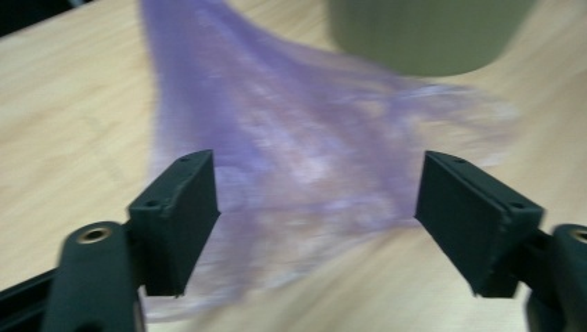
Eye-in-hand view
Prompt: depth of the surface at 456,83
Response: around 22.8 cm

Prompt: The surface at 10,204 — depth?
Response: around 20.3 cm

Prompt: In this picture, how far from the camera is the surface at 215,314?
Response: around 15.0 cm

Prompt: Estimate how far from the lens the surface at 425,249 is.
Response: around 15.8 cm

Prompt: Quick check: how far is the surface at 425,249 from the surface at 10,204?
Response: around 26.7 cm

